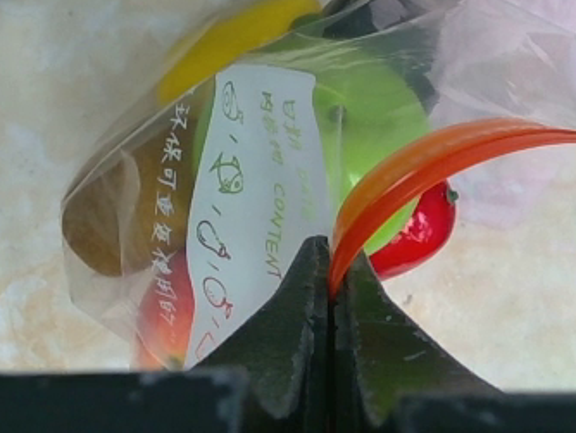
Operator: How far is the surface at column 23, row 169 from me, looking through this camera (centimetres)? Format: JSON
Robot: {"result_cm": 33.5}
Operator: Next, the distance between the surface at column 88, row 356 and the surface at column 92, row 54. Report lengths in centimetres. Format: JSON
Robot: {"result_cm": 15.1}
Operator: How far from the camera would you say the surface at column 47, row 290 is (centimetres)? Format: JSON
Robot: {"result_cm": 34.2}
Operator: Pick the farther one: the surface at column 569, row 318 or the surface at column 88, row 356. Format: JSON
Robot: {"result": "surface at column 569, row 318"}
Operator: depth from camera for the surface at column 92, row 54
Report lengths in centimetres. Format: JSON
Robot: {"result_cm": 33.7}
Operator: Let me know the depth of the surface at column 319, row 335. Report lengths in centimetres. Format: JSON
Robot: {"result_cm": 9.9}
Operator: At what distance from the camera does the surface at column 307, row 252 appear (centimetres)? Format: JSON
Robot: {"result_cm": 14.0}
